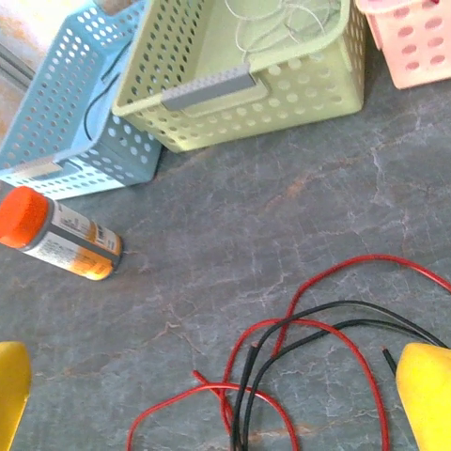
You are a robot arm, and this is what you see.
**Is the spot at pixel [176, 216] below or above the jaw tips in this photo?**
Above.

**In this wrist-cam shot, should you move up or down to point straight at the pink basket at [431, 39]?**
Up.

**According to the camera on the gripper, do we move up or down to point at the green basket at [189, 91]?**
Up.

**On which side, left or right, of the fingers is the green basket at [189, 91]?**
Left.

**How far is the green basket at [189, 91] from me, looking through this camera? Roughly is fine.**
11 in.

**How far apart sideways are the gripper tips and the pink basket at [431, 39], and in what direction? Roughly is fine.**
5 in right.

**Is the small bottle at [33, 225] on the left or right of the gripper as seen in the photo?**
Left.

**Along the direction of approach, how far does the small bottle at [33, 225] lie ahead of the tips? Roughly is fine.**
8 in.

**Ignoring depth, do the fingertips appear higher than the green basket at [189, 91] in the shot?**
No.

